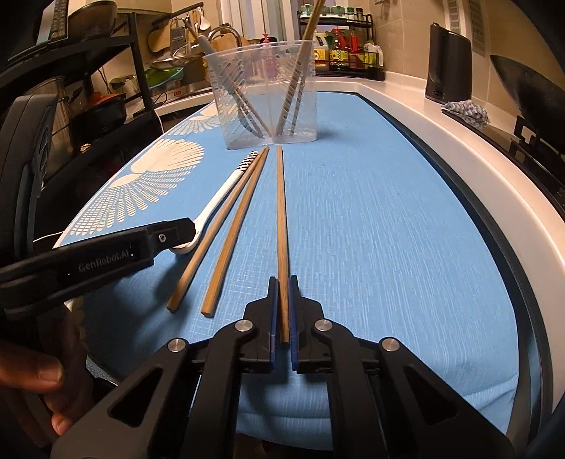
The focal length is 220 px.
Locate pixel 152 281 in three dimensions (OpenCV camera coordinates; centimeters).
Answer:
(-9.9, 3.8, 14.0)

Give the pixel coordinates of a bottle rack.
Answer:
(339, 43)

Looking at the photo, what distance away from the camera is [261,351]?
0.069m

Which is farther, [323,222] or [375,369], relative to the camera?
[323,222]

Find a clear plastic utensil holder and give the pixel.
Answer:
[264,95]

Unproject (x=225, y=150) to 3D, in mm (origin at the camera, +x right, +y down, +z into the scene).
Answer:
(-88, -124, 311)

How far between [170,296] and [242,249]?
0.062 meters

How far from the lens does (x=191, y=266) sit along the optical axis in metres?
0.142

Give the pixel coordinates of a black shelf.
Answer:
(105, 49)

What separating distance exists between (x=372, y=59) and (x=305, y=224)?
111.2cm

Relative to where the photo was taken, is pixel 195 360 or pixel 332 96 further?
pixel 332 96

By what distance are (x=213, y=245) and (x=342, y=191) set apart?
129mm

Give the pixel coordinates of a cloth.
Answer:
(466, 109)

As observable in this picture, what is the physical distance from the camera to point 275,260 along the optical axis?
0.487 ft

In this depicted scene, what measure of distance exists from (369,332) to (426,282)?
57 millimetres

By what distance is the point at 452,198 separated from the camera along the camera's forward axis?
184 millimetres

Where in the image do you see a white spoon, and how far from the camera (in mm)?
(219, 197), 205 mm

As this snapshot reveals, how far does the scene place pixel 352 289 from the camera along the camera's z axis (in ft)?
0.418

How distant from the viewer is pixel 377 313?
0.370ft

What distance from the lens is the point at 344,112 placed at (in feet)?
1.406

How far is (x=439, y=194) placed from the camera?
191 mm

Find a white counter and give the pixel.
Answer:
(459, 148)

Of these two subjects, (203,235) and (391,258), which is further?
(203,235)
